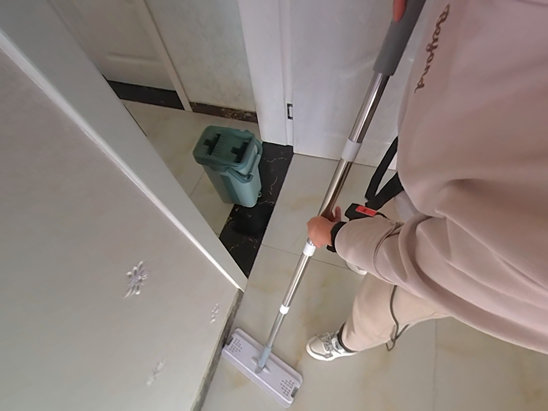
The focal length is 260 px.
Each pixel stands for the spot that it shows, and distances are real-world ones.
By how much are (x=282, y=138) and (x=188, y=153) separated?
2.072 ft

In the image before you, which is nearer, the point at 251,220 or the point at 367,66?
the point at 367,66

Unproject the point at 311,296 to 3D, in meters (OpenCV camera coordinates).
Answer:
(0.162, 0.394, 1.120)

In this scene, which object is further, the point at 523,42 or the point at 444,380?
the point at 444,380

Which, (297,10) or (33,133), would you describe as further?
(297,10)

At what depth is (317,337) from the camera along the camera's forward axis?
3.248 ft

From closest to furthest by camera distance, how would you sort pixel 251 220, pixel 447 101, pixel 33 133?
pixel 447 101 → pixel 33 133 → pixel 251 220

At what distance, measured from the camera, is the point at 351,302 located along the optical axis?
42.76 inches

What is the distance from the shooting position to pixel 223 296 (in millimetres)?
939

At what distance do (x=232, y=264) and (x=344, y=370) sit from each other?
2.014 ft

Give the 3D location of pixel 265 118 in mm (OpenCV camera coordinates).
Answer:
(-43, -453, 1349)

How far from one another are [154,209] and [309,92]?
34.38 inches

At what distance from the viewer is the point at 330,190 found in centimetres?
51.4

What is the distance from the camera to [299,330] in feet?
3.490

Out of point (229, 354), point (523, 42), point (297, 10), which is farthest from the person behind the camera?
point (229, 354)

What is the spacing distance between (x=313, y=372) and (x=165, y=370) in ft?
1.889

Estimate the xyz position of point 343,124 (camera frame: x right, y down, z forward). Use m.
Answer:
(0.306, -0.358, 1.150)

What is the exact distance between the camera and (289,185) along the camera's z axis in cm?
137.2

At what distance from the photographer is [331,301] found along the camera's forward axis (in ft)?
3.618

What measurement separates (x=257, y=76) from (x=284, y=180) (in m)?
0.517

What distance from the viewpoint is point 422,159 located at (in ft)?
0.655

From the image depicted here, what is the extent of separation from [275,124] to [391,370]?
1209mm

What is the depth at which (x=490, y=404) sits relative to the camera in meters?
0.891
